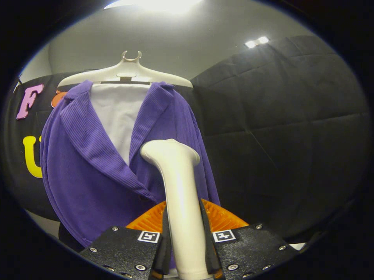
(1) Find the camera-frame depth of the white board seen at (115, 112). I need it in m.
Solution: About 0.221 metres
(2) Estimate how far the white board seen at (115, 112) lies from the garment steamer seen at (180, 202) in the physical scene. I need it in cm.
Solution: About 22.1 centimetres
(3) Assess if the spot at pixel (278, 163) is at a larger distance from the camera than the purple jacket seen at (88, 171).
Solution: Yes
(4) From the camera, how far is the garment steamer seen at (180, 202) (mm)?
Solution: About 104 millimetres
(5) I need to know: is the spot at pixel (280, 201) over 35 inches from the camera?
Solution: No
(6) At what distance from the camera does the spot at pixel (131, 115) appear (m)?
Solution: About 0.234 metres
